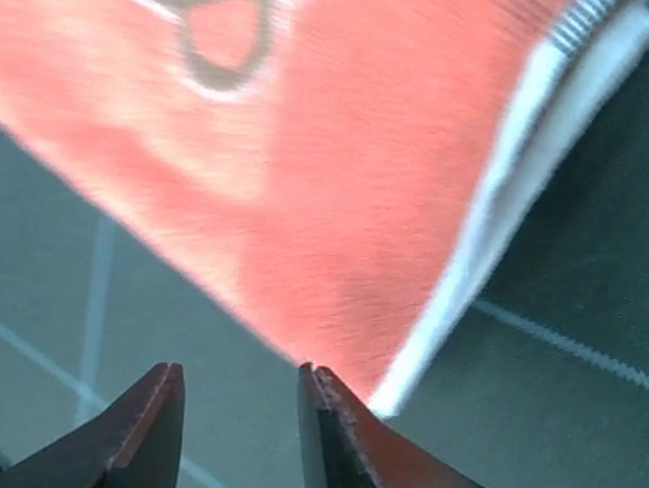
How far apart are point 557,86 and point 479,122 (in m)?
0.022

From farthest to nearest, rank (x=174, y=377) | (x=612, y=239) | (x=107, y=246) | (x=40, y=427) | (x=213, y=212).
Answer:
(x=40, y=427), (x=107, y=246), (x=213, y=212), (x=612, y=239), (x=174, y=377)

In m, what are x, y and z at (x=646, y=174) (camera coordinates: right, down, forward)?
(0.069, -0.015, 0.154)

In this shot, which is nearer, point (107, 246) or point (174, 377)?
point (174, 377)

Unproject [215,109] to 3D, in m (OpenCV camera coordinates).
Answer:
(-0.030, -0.037, 0.187)

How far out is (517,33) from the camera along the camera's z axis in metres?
0.143

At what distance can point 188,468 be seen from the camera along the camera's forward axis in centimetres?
24.7

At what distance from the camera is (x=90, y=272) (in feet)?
0.838

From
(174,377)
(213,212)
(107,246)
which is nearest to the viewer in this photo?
(174,377)

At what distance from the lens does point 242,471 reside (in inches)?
9.15

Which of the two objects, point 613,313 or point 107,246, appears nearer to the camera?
point 613,313

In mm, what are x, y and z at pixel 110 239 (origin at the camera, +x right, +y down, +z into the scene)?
(-80, -2, 245)

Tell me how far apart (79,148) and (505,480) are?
0.526ft

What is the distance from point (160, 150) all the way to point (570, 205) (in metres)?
0.113

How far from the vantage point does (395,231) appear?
0.167m

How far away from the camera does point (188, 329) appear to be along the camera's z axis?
0.233 metres

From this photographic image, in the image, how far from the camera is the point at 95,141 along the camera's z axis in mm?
209

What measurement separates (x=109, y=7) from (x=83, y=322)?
12.4 centimetres

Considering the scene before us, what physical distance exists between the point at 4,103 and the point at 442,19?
0.152 meters

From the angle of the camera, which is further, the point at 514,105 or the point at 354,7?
the point at 354,7

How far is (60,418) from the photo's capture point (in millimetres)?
284

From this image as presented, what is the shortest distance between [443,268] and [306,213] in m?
0.038

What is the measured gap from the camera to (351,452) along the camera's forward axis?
9.3cm
